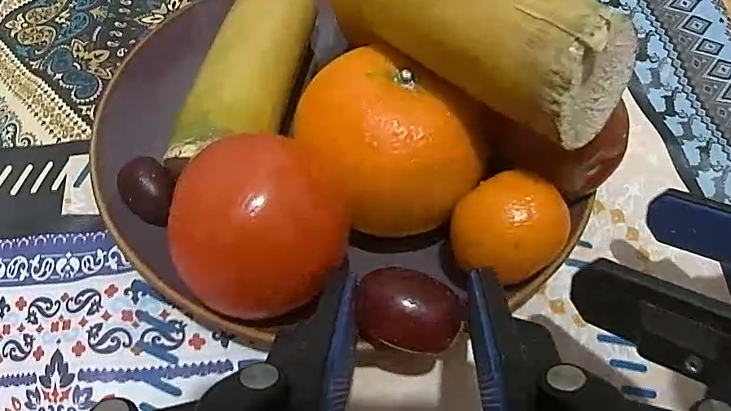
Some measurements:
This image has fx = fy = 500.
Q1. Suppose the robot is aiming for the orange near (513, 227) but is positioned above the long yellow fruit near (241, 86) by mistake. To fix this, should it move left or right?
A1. right

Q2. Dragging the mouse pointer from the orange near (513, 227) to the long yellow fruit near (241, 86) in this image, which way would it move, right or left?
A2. left

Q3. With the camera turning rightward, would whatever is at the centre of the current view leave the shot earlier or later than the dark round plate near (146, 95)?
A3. later

